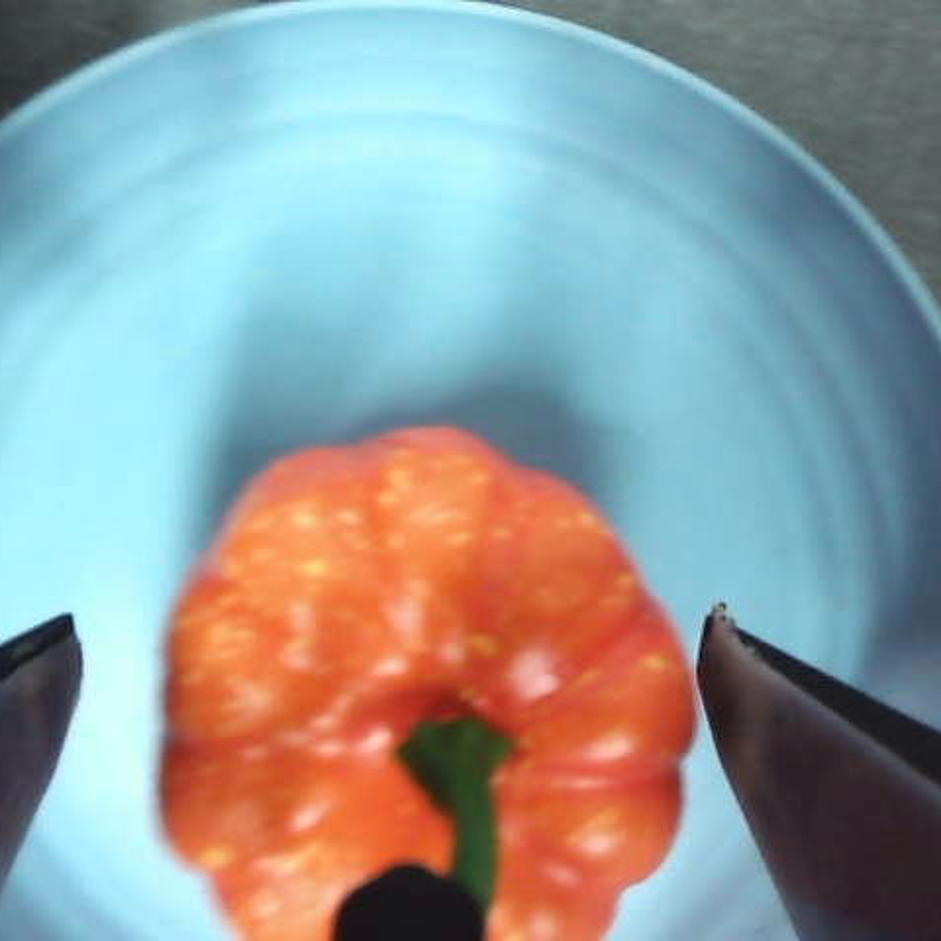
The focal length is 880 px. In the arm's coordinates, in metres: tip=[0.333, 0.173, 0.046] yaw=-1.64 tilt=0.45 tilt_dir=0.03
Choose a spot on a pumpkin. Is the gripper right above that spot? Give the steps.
Pumpkin: pixel (428, 649)
Where the gripper would land: (393, 638)
Gap right in the picture ≈ 0.006 m
Gap up in the picture ≈ 0.002 m
Picture right, in the arm's axes = (cos(yaw), sin(yaw)) = (cos(-1.64), sin(-1.64)) = (-0.069, -0.998)
Picture up, in the arm's axes = (-sin(yaw), cos(yaw)) = (0.998, -0.069)
Move = gap right × picture right + gap up × picture up = 0.006 × (-0.069, -0.998) + 0.002 × (0.998, -0.069) = (0.002, -0.006) m
Goal = tip + move = (0.333, 0.173) + (0.002, -0.006) = (0.335, 0.167) m
Distance to move = √(0.002² + (-0.006)²) = 0.006 m
Lined up (within 0.02 m)? 0.006 < 0.02, so yes
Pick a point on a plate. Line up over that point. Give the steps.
Plate: pixel (342, 257)
Where the gripper would land: (393, 638)
Gap right in the picture ≈ -0.012 m
Gap up in the picture ≈ 0.068 m
Picture right, in the arm's axes = (cos(yaw), sin(yaw)) = (cos(-1.64), sin(-1.64)) = (-0.069, -0.998)
Picture up, in the arm's axes = (-sin(yaw), cos(yaw)) = (0.998, -0.069)
Move = gap right × picture right + gap up × picture up = -0.012 × (-0.069, -0.998) + 0.068 × (0.998, -0.069) = (0.069, 0.007) m
Goal = tip + move = (0.333, 0.173) + (0.069, 0.007) = (0.402, 0.180) m
Distance to move = √(0.069² + 0.007²) = 0.069 m
Already lined up (within 0.02 m)? 0.069 ≥ 0.02, so no
